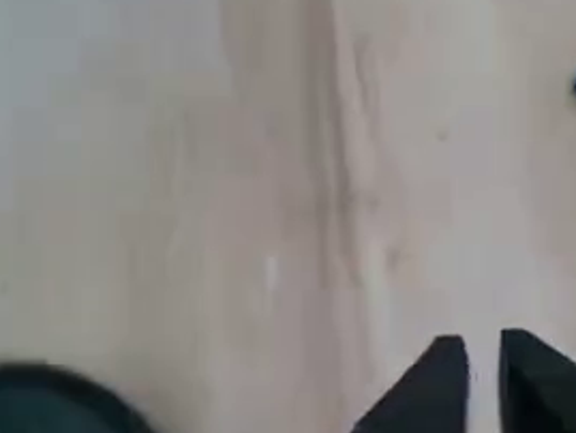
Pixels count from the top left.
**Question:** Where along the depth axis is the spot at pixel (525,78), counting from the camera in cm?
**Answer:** Around 21.1 cm.

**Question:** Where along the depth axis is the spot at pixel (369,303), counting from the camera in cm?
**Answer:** Around 18.9 cm.

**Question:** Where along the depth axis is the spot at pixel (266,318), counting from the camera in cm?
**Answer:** Around 19.1 cm.

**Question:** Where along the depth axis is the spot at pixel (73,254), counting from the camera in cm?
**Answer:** Around 20.6 cm.

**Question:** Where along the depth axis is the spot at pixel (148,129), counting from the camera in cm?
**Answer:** Around 21.9 cm.

